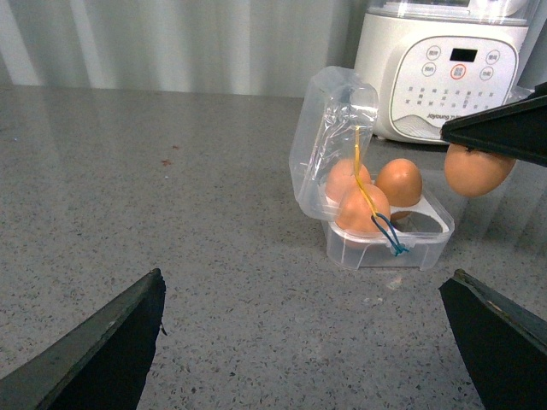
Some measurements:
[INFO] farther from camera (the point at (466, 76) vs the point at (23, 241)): the point at (466, 76)
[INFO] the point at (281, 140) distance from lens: 50.3 cm
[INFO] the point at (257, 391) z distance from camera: 18.1 cm
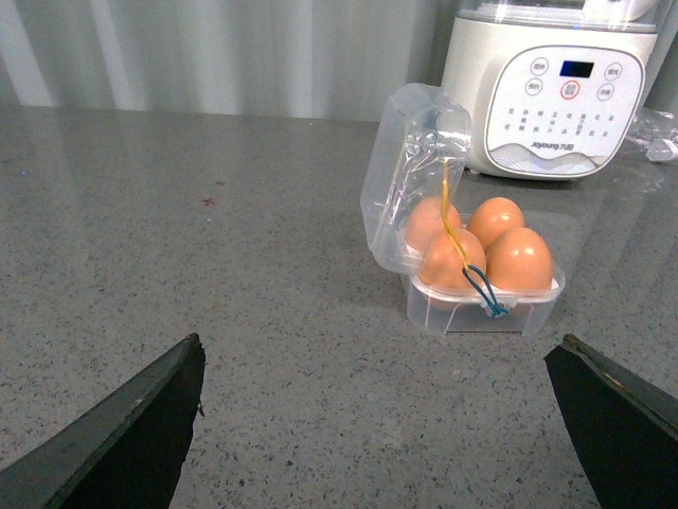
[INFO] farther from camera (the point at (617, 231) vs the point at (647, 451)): the point at (617, 231)
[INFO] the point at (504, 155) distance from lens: 46.8 cm
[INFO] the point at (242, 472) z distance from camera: 18.6 cm
